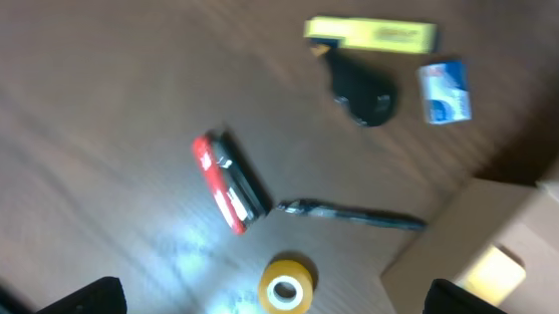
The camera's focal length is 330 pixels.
### left or right of the gripper, the yellow highlighter @ column 350, row 33?
right

### To center the gripper on the tape roll, go left or right?
right

### The yellow highlighter @ column 350, row 33 relative to the end effector axis, up/down, as seen from the wrist camera (m)?
up: 0.063 metres

### If we only count the gripper's forward direction, how far is the yellow highlighter @ column 350, row 33 from the fingertips (m)?
approx. 0.255 metres

